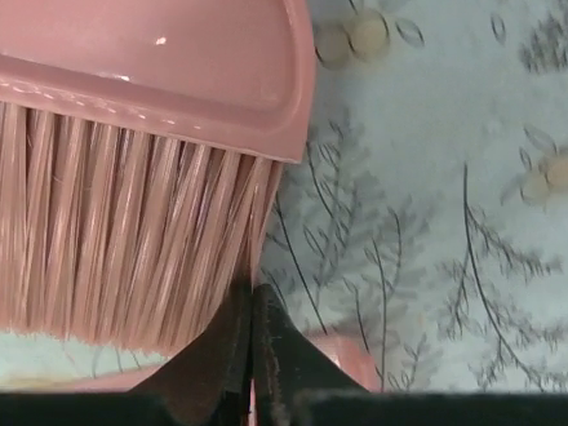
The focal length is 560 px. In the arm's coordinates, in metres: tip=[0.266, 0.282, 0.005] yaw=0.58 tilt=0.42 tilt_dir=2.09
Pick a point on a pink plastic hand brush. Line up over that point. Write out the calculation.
Pink plastic hand brush: at (0, 1)
Going straight down, the gripper lands at: (252, 296)
Offset right in the image ≈ -0.049 m
Offset up in the image ≈ 0.074 m
Image right, in the arm's axes = (cos(yaw), sin(yaw)) = (cos(0.58), sin(0.58)) = (0.836, 0.548)
Image up, in the arm's axes = (-sin(yaw), cos(yaw)) = (-0.548, 0.836)
Move = offset right × image right + offset up × image up = -0.049 × (0.836, 0.548) + 0.074 × (-0.548, 0.836) = (-0.082, 0.035) m
Goal = tip + move = (0.266, 0.282) + (-0.082, 0.035) = (0.184, 0.317) m
Length of the move = √((-0.082)² + 0.035²) = 0.089 m
Lined up before moving (within 0.02 m)? 0.089 ≥ 0.02, so no
